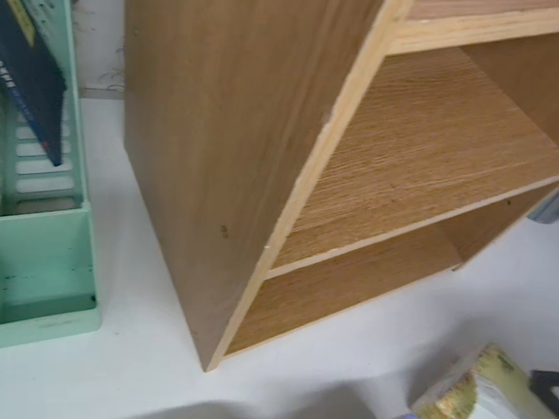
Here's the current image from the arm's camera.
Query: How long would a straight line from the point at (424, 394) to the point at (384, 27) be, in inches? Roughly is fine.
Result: The point at (424, 394) and the point at (384, 27) sit about 15 in from each other.
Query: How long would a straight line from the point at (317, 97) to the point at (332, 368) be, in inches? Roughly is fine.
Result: The point at (317, 97) and the point at (332, 368) sit about 12 in from each other.
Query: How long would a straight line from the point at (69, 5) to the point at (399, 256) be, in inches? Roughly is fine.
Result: The point at (69, 5) and the point at (399, 256) sit about 15 in from each other.
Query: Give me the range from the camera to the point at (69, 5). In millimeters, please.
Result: Along the camera's viewing axis, the point at (69, 5) is 335 mm out.
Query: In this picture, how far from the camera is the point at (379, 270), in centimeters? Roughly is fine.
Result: Along the camera's viewing axis, the point at (379, 270) is 46 cm out.
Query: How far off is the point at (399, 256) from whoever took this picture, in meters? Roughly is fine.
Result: The range from the camera to the point at (399, 256) is 0.48 m.
